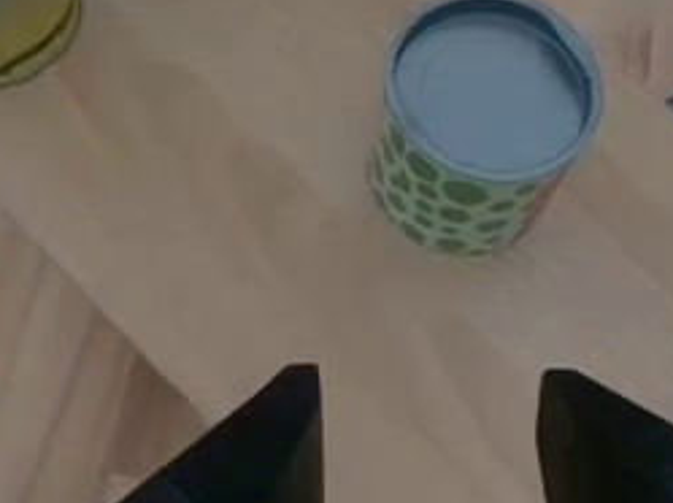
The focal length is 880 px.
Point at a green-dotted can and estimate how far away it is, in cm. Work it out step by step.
Location: (485, 123)
Endpoints: (398, 226), (548, 11)
Size in pixels = sqrt((548 - 398)^2 + (226 - 11)^2) = 262 px
Real size ≈ 8.1 cm
Depth = focal length * real size / size in pixels = 880 * 8.1 / 262 = 27.2 cm
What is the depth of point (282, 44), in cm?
32.0
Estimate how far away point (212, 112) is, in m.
0.308
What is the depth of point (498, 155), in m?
0.247
